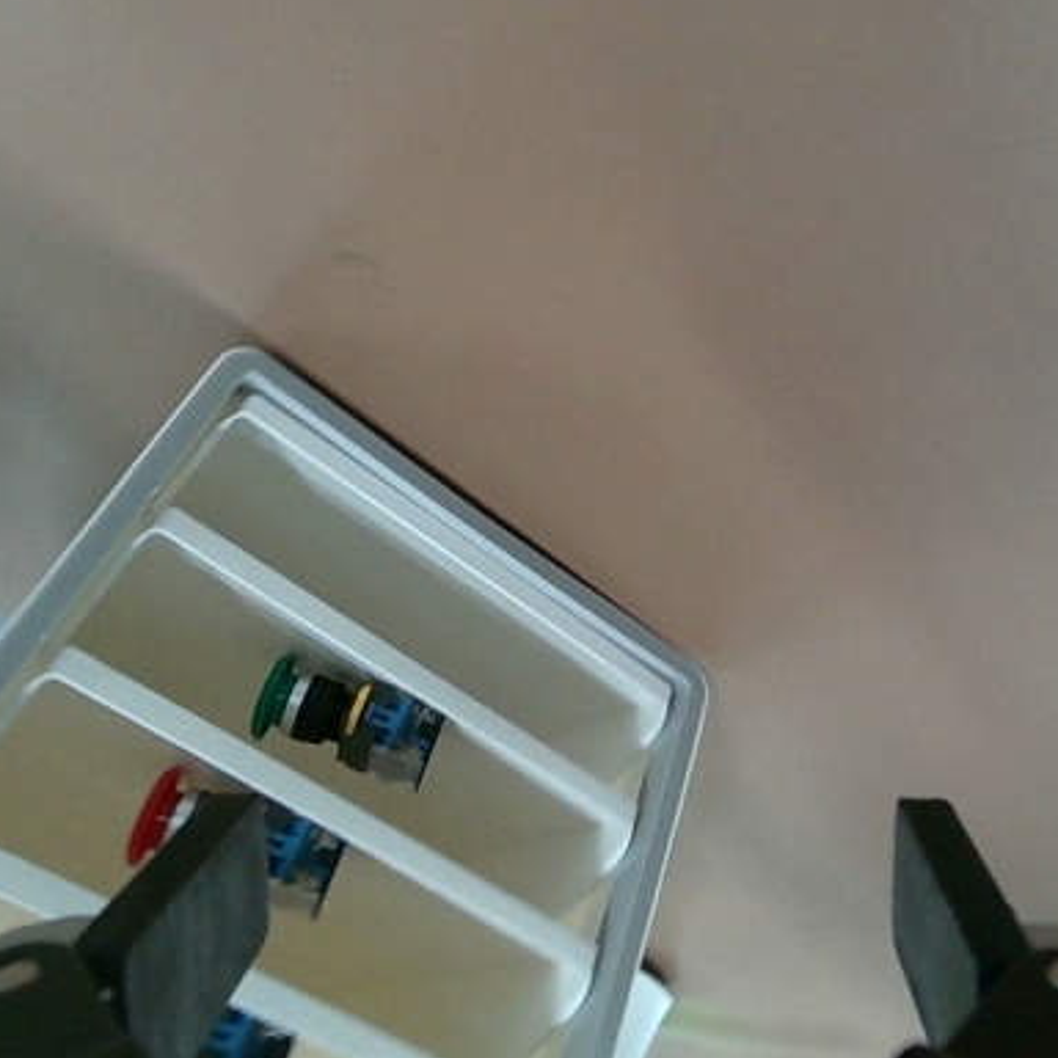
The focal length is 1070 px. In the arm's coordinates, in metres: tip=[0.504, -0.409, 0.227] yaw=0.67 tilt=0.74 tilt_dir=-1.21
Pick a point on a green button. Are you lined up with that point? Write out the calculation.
Green button: at (282, 698)
Where the gripper would land if lowered straight down: (810, 131)
Gap right in the picture ≈ -0.189 m
Gap up in the picture ≈ -0.232 m
Picture right, in the arm's axes = (cos(yaw), sin(yaw)) = (cos(0.67), sin(0.67)) = (0.784, 0.621)
Picture up, in the arm's axes = (-sin(yaw), cos(yaw)) = (-0.621, 0.784)
Move = gap right * picture right + gap up * picture up = -0.189 * (0.784, 0.621) + (-0.232) * (-0.621, 0.784) = (-0.004, -0.299) m
New position = tip + move = (0.504, -0.409) + (-0.004, -0.299) = (0.500, -0.708) m
Distance to move = sqrt((-0.004)^2 + (-0.299)^2) = 0.299 m
Lined up (within 0.02 m)? 0.299 >= 0.02, so no
